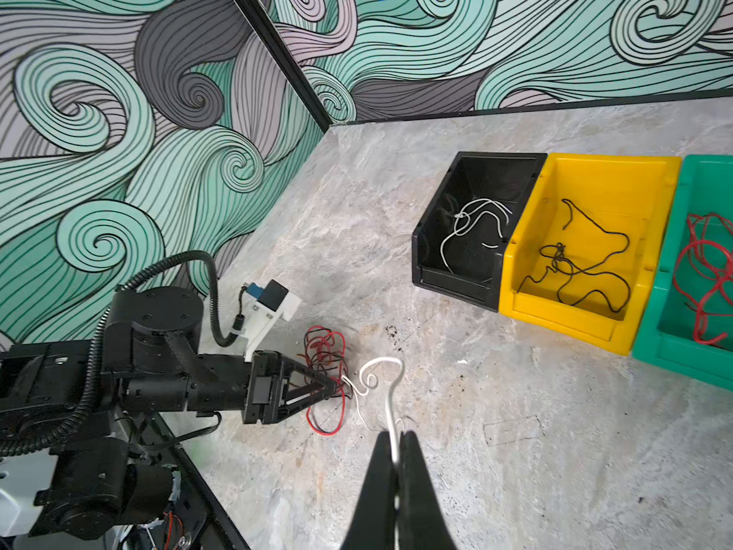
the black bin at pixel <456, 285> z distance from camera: 36.7 centimeters
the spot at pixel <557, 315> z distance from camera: 29.1 centimeters
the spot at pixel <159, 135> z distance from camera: 65.1 centimeters
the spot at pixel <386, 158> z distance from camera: 64.6 centimeters
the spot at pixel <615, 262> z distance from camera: 31.8 centimeters
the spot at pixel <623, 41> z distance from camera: 39.9 centimeters
